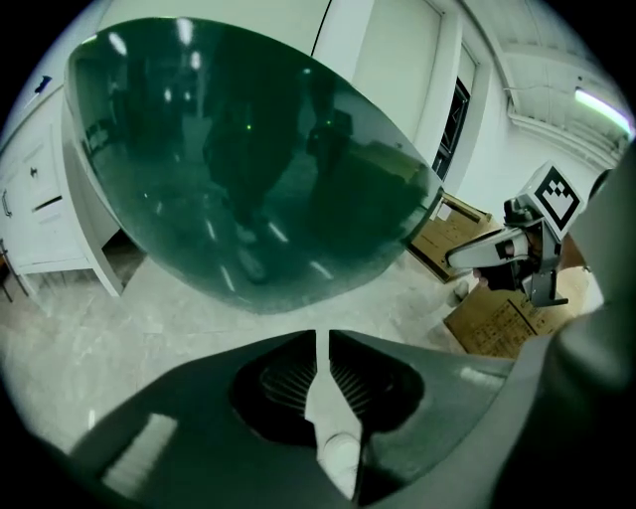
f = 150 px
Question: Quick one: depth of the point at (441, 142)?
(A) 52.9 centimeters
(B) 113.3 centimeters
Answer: (B) 113.3 centimeters

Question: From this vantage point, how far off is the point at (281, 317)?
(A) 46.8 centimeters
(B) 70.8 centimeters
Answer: (A) 46.8 centimeters

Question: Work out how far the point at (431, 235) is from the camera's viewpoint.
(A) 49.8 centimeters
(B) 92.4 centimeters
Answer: (B) 92.4 centimeters

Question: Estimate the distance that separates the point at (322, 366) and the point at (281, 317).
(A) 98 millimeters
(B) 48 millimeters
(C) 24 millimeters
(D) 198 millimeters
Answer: (D) 198 millimeters

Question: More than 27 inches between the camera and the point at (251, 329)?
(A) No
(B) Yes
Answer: (A) No

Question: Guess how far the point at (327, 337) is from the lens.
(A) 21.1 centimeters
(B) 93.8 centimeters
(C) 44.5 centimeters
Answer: (C) 44.5 centimeters

